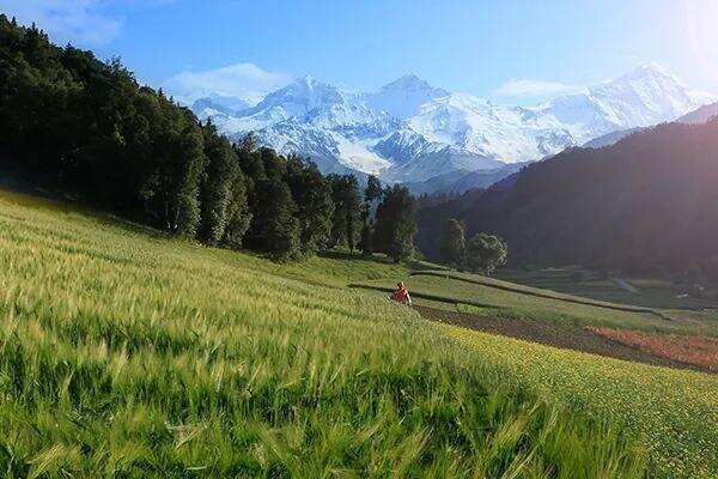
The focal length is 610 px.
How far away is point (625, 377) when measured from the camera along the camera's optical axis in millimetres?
20188

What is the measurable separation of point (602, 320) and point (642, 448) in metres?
59.9

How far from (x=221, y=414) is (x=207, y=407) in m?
0.25

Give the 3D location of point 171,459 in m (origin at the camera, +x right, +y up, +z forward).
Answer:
(-0.83, -0.98, 2.72)

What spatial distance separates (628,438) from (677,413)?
11.9 metres

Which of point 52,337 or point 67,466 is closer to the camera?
point 67,466

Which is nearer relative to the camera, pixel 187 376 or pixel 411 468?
pixel 411 468

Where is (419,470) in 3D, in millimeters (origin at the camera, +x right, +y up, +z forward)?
(286, -1090, 2885)

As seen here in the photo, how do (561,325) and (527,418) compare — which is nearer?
(527,418)

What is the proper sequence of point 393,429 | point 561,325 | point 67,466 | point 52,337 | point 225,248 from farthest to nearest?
point 225,248, point 561,325, point 52,337, point 393,429, point 67,466

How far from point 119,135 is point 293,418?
8081 centimetres

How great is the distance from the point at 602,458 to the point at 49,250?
12339 millimetres

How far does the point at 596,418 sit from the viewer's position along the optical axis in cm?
461

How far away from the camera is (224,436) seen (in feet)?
9.86

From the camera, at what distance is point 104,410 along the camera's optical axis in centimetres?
323

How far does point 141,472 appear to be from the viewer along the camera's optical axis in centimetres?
265

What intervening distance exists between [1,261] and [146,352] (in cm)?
568

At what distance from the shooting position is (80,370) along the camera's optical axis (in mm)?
3691

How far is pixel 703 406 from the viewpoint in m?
16.8

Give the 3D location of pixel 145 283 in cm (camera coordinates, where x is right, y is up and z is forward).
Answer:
(-329, -67, 939)

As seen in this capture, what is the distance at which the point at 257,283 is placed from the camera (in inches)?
933

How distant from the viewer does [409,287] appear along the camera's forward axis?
237 ft

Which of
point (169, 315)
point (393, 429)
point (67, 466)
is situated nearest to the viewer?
point (67, 466)
